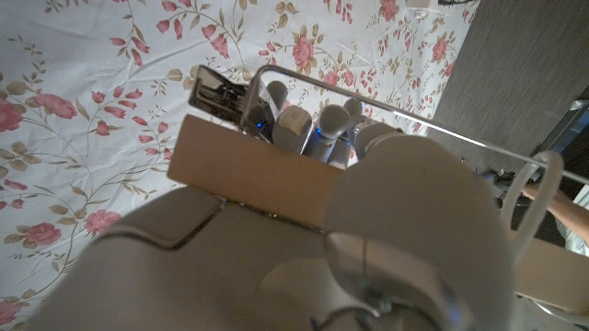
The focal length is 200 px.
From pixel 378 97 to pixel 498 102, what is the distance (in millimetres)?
1406

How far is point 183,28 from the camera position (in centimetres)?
34.8

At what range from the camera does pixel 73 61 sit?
0.304 m

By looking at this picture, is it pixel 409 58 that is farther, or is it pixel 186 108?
pixel 409 58

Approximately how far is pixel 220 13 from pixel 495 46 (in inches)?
73.93

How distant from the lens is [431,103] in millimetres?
869

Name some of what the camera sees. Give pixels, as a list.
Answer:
- wooden bar (253, 170)

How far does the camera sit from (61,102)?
319mm

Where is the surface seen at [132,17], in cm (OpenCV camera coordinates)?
(-25.2, -22.0, 31.2)

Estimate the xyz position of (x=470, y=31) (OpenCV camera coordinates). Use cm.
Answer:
(122.2, -92.6, 145.1)

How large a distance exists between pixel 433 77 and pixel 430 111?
14.4cm

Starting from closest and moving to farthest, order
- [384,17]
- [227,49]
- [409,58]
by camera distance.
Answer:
[227,49] < [384,17] < [409,58]

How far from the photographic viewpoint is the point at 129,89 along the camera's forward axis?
0.352 m

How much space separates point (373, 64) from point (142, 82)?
0.572 m

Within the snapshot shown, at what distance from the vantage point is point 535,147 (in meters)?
1.387

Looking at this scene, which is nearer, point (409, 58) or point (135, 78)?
point (135, 78)

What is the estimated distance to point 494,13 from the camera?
1.345 meters

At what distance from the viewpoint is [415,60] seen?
0.717m
